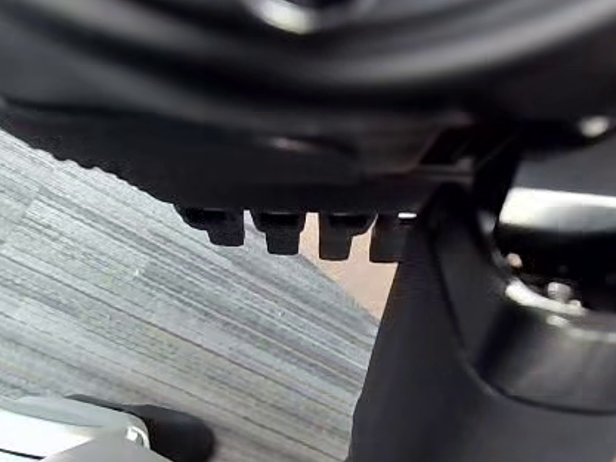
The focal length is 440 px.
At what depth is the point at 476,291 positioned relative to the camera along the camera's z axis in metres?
0.048

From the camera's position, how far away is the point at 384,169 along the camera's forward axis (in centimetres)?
5.7

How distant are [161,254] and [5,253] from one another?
0.178m

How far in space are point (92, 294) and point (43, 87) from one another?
57.4 cm

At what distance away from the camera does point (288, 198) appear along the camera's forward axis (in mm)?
73

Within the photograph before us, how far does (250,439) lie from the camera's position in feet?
1.866

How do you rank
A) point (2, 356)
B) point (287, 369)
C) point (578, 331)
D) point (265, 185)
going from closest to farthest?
point (578, 331) < point (265, 185) < point (2, 356) < point (287, 369)

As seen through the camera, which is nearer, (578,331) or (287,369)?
(578,331)

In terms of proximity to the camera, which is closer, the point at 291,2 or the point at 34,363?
the point at 291,2

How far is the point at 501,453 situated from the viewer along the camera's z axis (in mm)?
47

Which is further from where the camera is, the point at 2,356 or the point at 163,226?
the point at 163,226

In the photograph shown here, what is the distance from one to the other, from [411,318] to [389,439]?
0.018 m

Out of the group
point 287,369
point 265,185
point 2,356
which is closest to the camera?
point 265,185

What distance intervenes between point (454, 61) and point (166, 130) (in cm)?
3.2

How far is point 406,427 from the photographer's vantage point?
0.055 metres

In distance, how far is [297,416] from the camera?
59.8 cm

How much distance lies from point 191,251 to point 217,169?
57.7cm

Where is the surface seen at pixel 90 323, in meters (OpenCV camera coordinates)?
(-0.274, 0.117, 0.551)

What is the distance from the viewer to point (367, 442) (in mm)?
63

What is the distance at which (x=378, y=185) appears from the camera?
0.065 meters

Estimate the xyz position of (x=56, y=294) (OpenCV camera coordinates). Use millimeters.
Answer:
(-312, 80, 549)

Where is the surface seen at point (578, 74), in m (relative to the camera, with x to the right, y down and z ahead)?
(0.025, -0.014, 0.043)

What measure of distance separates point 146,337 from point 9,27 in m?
0.572
